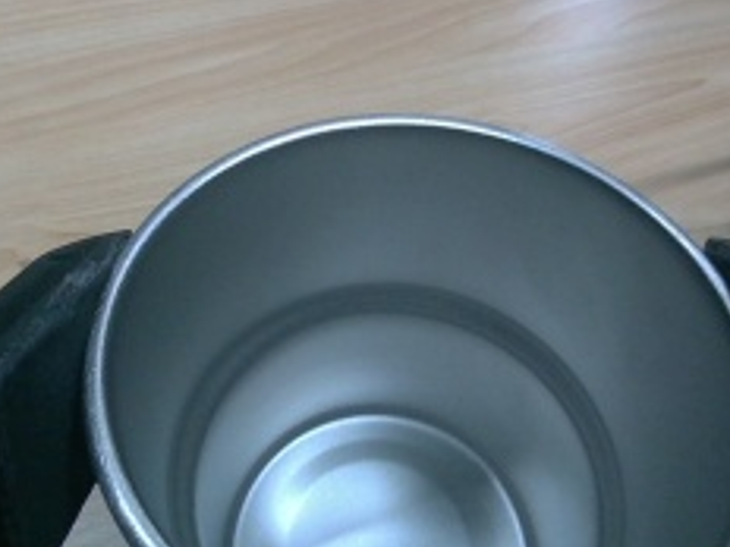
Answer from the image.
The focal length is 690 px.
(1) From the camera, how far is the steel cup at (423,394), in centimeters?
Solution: approx. 12.2cm
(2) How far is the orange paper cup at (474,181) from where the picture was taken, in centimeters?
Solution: not in this picture
